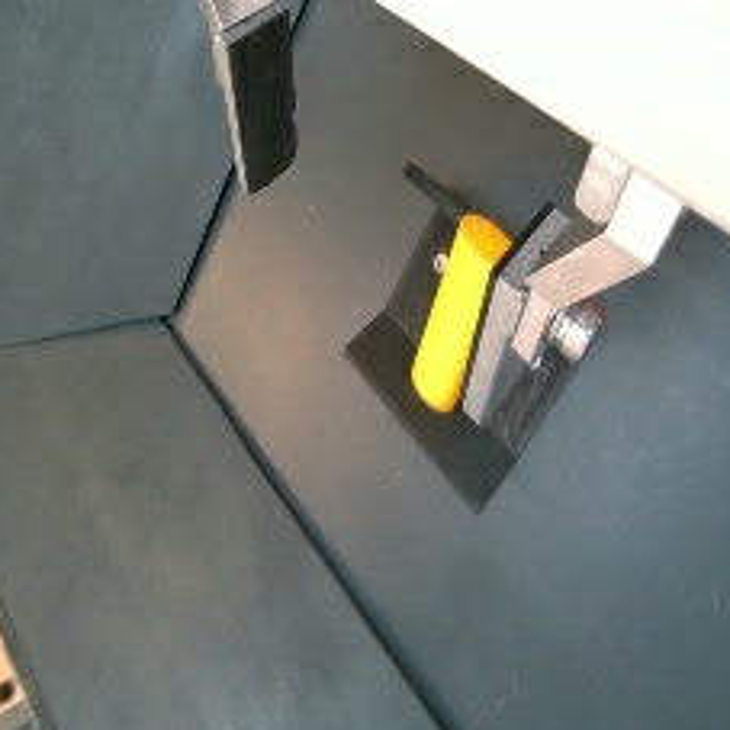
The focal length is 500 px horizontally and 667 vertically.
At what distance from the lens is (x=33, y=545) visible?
0.387 metres

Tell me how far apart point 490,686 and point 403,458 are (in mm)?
131

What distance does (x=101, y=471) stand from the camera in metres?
0.413

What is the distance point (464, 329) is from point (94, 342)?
1.174ft

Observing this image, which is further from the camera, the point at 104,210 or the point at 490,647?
the point at 104,210

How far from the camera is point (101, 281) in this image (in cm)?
44.6

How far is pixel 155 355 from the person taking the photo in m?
0.460

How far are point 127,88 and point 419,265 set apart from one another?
25.9cm

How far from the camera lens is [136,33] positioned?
37.7 centimetres

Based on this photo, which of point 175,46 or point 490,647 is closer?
point 490,647

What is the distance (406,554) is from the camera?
37.5 centimetres

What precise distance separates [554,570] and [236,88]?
0.292 meters

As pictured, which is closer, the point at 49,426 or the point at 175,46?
the point at 175,46

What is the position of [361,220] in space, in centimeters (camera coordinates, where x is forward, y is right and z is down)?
(37.9, -0.3, -8.2)

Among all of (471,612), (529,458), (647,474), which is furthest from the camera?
(471,612)

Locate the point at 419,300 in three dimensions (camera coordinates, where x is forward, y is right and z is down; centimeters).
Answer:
(35.4, 3.8, -3.4)

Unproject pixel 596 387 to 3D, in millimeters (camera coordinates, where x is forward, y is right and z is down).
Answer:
(313, 141, 10)

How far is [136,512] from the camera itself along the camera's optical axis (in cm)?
40.1

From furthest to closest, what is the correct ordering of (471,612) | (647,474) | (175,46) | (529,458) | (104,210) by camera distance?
(104,210), (175,46), (471,612), (529,458), (647,474)

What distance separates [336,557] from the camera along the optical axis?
1.323 ft

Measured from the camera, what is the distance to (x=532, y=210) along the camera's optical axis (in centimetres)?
32.5

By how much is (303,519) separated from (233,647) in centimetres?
9.1

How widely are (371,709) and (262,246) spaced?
0.931 feet
